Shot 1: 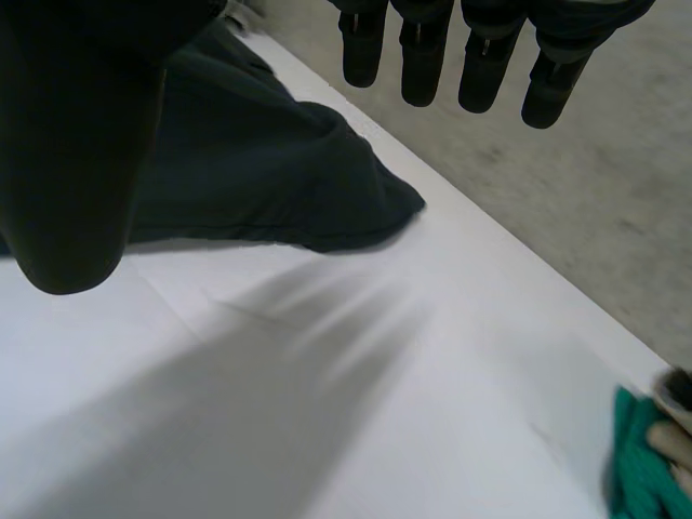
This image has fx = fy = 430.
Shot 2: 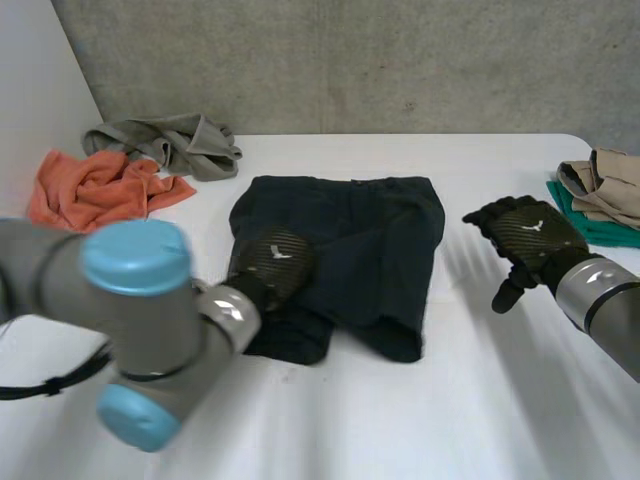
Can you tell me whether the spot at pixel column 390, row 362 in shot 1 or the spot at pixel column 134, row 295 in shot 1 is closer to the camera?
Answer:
spot at pixel column 134, row 295 in shot 1
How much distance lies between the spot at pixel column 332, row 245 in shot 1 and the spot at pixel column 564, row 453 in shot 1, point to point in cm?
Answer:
21.2
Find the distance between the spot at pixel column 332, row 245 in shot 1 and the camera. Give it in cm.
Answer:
31.0
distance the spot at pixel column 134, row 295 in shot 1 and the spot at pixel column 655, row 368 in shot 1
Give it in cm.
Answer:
56.4
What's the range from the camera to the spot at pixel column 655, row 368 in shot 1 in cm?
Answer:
49.7
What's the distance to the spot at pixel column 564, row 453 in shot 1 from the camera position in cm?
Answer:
28.4
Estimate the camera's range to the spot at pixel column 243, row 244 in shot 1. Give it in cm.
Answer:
26.7
